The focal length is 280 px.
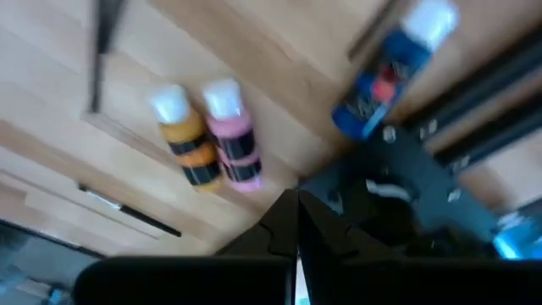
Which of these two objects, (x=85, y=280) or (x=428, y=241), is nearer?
(x=85, y=280)

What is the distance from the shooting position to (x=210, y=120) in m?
0.21

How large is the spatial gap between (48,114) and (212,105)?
0.538ft

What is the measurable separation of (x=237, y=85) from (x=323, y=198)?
12.9cm

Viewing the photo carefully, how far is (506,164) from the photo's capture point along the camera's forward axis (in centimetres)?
25.7

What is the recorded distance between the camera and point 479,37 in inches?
7.53

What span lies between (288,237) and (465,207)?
0.28 m

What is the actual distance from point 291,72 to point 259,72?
0.98 inches

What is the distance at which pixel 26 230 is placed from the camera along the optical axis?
0.37m

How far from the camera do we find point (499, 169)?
0.857 ft

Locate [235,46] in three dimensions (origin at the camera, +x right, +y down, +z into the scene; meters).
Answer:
(-0.026, -0.079, 0.202)

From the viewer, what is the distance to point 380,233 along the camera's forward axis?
196mm

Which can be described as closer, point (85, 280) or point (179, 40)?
point (85, 280)

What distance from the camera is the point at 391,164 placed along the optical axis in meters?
0.23

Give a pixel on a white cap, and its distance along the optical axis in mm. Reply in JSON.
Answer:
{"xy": [431, 22], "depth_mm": 163}

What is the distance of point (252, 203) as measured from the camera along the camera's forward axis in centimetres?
31.5

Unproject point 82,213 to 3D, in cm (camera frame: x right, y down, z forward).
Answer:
(-23.4, 7.4, 34.0)

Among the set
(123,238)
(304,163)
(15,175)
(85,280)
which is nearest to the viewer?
(85,280)
